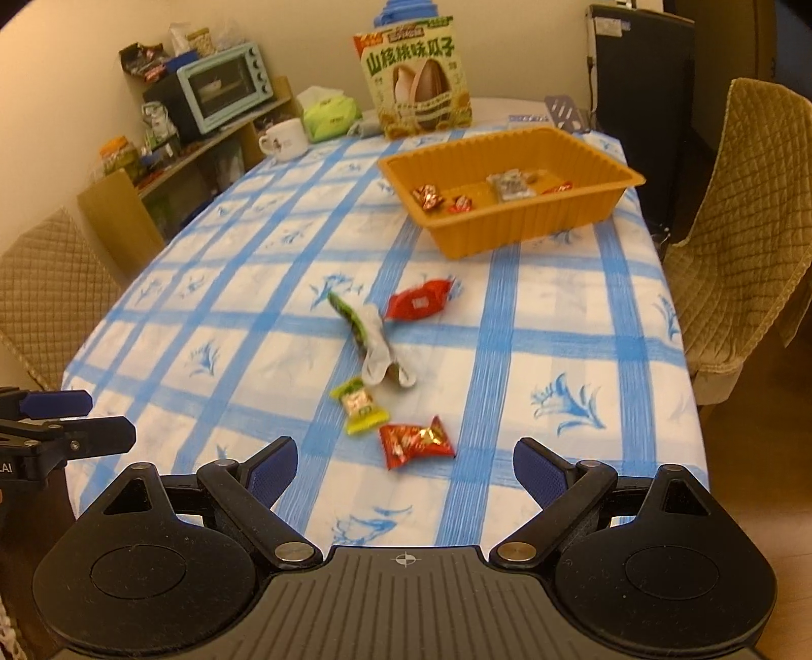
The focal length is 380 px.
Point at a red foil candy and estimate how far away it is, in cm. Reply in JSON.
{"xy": [416, 440], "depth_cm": 25.2}
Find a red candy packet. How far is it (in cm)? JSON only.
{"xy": [419, 302], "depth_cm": 33.5}
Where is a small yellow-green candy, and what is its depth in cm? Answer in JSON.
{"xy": [361, 406], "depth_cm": 28.5}
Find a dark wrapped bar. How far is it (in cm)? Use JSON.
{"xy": [513, 186], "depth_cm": 44.2}
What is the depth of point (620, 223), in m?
0.393
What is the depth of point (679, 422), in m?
0.231
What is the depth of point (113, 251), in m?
1.071
